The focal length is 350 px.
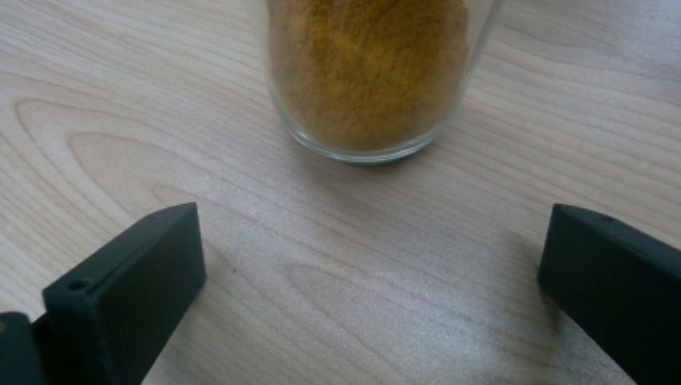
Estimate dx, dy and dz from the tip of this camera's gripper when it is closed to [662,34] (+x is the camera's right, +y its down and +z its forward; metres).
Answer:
(0.098, -0.059, 0.003)

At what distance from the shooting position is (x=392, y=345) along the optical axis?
2.83 inches

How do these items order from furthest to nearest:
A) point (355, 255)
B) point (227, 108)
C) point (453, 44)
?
point (227, 108) → point (355, 255) → point (453, 44)

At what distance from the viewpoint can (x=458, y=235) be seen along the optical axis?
3.27 inches

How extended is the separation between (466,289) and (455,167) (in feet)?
0.104

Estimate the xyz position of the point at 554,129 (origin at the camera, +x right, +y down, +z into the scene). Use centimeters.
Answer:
(6.0, -1.8, 9.7)

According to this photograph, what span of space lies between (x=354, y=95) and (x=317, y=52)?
0.43 inches

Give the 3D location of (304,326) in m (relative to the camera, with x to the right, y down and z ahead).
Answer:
(-0.008, 0.028, 0.074)

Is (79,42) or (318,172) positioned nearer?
(318,172)

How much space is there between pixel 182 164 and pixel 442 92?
6.8 centimetres

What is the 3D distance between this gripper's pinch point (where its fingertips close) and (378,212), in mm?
27

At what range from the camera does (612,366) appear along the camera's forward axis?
7.0 cm

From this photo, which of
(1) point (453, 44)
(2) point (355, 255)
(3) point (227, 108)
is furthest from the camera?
(3) point (227, 108)

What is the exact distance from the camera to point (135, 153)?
0.309ft

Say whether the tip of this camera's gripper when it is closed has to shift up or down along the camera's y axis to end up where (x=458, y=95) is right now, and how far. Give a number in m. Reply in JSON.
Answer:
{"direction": "up", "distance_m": 0.029}

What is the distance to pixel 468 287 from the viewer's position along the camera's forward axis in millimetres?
77

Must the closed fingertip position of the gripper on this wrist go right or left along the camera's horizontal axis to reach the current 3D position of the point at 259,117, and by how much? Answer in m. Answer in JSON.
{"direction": "left", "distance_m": 0.032}

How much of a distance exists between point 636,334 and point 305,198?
0.067 metres

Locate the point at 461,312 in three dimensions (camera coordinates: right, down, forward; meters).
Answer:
(0.026, 0.026, 0.075)

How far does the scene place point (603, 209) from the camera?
0.086 metres

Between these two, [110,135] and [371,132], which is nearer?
[371,132]

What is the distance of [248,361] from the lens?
7.1 cm

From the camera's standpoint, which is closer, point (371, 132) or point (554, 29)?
point (371, 132)

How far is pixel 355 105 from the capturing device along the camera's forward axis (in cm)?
6.9

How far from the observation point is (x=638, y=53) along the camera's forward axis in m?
0.111

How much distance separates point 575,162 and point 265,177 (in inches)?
3.23
